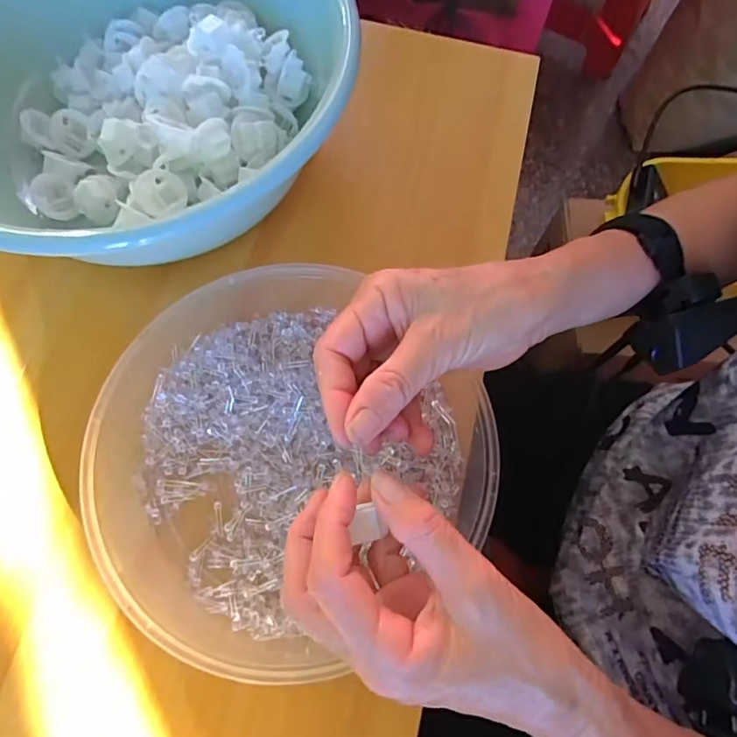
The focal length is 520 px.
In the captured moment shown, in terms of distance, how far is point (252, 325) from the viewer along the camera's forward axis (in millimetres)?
349

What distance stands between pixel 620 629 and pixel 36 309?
0.446m

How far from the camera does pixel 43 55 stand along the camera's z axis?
1.275ft

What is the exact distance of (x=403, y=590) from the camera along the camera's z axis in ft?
0.792

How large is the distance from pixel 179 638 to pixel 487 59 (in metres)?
0.483

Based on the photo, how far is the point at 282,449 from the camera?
0.322m

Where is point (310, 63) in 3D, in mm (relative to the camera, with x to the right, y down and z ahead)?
(-48, -253, 429)

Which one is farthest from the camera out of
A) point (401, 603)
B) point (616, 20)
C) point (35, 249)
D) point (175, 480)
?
point (616, 20)

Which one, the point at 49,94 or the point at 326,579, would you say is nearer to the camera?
the point at 326,579

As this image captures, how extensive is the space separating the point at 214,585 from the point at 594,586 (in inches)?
10.09

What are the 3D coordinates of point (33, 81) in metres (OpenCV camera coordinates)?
(-0.249, -0.213, 0.384)

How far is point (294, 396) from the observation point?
1.061 feet

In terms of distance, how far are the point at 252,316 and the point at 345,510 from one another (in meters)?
0.176

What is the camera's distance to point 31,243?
0.264m

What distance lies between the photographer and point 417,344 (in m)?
0.232

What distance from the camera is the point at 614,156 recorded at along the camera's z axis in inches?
41.92

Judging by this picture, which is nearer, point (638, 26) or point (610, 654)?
point (610, 654)

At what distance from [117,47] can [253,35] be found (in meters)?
0.119

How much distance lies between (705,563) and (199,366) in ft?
0.978

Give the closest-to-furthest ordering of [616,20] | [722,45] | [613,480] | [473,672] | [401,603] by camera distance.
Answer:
[473,672] → [401,603] → [613,480] → [722,45] → [616,20]

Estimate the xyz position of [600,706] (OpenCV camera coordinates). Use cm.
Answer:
(9.1, 13.3, 20.3)

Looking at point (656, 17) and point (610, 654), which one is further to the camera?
point (656, 17)

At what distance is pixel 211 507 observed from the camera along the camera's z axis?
0.313 meters
